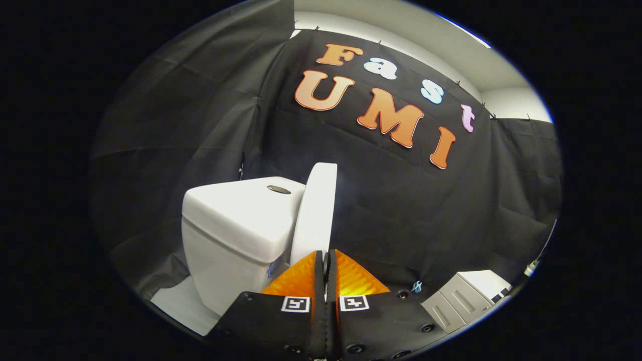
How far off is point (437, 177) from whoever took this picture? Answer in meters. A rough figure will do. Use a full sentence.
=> In camera coordinates, point (437, 177) has a depth of 0.97 meters.
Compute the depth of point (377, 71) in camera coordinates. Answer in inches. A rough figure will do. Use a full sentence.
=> The camera sees point (377, 71) at a depth of 34 inches.
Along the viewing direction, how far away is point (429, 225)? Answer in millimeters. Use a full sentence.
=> Point (429, 225) sits 1005 millimeters from the camera.
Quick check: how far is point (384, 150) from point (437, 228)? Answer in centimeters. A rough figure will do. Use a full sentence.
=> The estimated distance from point (437, 228) to point (384, 150) is 79 centimeters.
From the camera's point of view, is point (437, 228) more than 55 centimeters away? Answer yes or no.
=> Yes.
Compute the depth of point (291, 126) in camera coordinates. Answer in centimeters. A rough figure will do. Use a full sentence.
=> Point (291, 126) has a depth from the camera of 98 centimeters.
